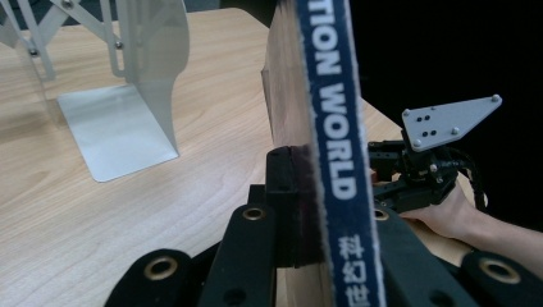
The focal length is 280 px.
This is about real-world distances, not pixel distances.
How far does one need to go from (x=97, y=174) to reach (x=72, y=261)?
84 mm

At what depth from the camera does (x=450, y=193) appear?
0.288m

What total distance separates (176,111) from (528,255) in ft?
1.429

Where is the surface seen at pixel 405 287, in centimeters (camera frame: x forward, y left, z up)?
(5.1, -2.5, -2.5)

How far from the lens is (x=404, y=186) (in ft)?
0.941

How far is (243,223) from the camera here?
0.235 ft

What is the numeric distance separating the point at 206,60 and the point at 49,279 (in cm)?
34.8

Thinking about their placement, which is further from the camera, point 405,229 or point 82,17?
point 82,17

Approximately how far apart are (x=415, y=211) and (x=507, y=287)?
10.84 inches

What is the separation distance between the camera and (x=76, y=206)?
0.803ft

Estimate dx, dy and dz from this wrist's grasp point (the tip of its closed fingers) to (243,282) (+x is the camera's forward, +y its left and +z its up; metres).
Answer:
(-0.061, 0.015, -0.017)

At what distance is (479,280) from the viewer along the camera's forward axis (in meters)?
0.055

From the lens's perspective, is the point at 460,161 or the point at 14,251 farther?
the point at 460,161

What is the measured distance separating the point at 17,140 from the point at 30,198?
0.072 meters

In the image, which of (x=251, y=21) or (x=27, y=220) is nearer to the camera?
(x=27, y=220)

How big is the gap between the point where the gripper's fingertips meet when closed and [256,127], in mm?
271

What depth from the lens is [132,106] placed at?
0.336 m

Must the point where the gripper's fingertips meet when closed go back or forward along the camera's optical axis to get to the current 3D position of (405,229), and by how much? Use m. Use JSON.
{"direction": "back", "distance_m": 0.044}

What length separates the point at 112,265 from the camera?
0.224 metres

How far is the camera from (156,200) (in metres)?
0.271

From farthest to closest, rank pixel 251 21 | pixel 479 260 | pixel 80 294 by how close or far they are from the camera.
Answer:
1. pixel 251 21
2. pixel 80 294
3. pixel 479 260

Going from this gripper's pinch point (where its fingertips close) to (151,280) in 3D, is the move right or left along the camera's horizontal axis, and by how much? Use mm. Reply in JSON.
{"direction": "left", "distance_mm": 34}

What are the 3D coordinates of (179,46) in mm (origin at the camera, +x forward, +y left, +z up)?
(228, 76, 88)

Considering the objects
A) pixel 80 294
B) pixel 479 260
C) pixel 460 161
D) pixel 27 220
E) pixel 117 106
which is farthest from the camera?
pixel 117 106

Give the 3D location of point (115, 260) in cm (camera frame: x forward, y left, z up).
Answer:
(22.7, 12.8, -8.8)

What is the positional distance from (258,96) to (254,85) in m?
0.028

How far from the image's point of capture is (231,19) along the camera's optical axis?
0.564 m
